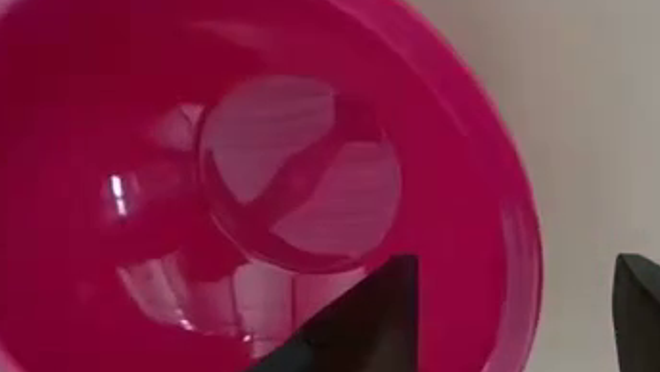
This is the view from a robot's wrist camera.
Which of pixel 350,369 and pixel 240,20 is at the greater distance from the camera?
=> Pixel 240,20
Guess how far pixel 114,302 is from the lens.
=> 15.8 cm
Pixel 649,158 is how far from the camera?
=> 14.3 cm
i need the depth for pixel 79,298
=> 15.5 cm
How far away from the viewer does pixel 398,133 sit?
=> 14.7 cm
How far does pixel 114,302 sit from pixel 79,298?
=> 0.7 cm
